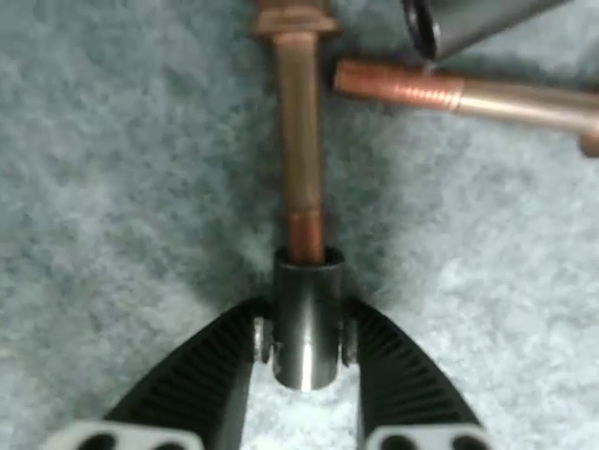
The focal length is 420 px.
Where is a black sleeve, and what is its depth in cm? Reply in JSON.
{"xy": [308, 282], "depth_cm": 10.3}
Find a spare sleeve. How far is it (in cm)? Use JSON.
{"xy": [468, 19], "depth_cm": 8.9}
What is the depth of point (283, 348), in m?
0.110
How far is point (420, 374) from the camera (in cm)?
8.9
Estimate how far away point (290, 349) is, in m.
0.108
